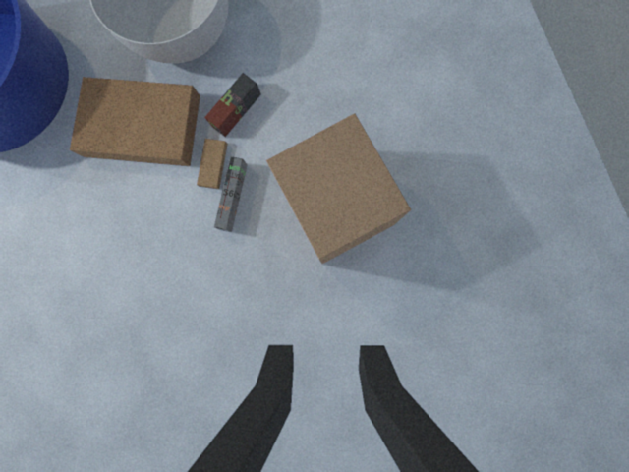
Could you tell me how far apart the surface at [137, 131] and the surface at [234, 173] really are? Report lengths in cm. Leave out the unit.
11.2
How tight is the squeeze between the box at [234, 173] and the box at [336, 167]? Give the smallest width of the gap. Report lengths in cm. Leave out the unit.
4.0
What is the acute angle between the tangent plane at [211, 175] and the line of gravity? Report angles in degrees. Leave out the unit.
90
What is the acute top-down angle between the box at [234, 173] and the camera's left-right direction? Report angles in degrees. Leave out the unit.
78
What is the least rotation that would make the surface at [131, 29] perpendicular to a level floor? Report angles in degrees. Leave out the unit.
33
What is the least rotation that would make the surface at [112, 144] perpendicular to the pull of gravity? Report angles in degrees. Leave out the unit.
0
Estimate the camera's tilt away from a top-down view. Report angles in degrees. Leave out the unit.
7
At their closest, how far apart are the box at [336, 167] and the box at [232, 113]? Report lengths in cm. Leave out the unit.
8.2
